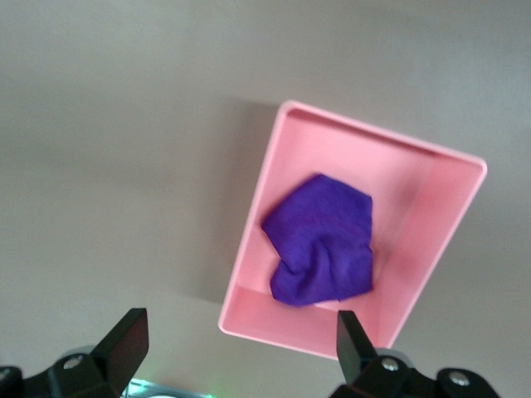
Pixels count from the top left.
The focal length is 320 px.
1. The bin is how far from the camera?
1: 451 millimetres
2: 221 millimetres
1
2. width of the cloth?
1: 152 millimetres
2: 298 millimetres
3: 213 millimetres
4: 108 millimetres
1
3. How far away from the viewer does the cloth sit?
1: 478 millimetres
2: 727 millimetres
1
